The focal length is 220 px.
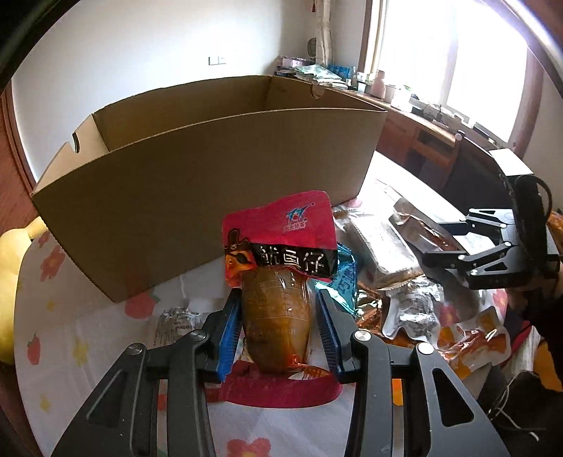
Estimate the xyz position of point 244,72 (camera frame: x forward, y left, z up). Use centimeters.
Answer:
(142.6, 31.2, 143.1)

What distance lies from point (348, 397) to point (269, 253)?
0.142m

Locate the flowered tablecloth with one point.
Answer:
(88, 334)

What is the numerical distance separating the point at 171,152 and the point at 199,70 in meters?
1.779

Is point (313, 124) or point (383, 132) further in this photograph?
point (383, 132)

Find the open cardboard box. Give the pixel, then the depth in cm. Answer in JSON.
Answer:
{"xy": [197, 183], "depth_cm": 13.6}

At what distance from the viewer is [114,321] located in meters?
0.160

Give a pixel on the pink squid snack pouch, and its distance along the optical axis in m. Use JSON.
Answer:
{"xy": [278, 253], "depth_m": 0.112}

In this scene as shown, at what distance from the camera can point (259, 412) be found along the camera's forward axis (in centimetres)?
13.0

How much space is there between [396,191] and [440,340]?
0.262 meters

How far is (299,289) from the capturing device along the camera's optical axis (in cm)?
10.7

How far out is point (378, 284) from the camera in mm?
183

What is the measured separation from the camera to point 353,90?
1.238m

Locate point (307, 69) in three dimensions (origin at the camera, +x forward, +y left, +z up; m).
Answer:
(1.302, -0.201, 1.342)

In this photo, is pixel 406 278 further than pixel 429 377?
Yes

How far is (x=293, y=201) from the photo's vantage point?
0.119 metres

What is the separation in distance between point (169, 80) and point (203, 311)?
175.9cm

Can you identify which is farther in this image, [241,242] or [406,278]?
[406,278]

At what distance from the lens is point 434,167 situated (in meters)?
0.927

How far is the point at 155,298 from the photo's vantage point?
0.598 ft
